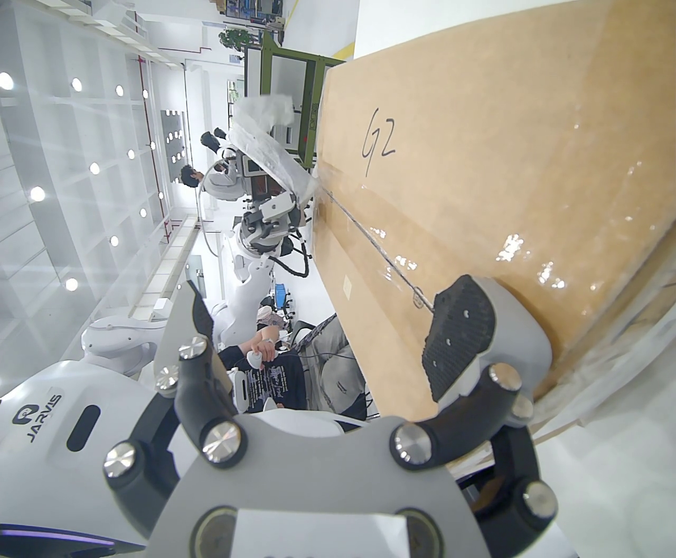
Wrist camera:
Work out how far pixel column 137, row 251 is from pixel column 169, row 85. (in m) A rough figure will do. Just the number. 3.7
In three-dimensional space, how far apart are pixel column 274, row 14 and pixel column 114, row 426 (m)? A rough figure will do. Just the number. 6.0
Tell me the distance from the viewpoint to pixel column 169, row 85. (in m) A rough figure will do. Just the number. 5.2
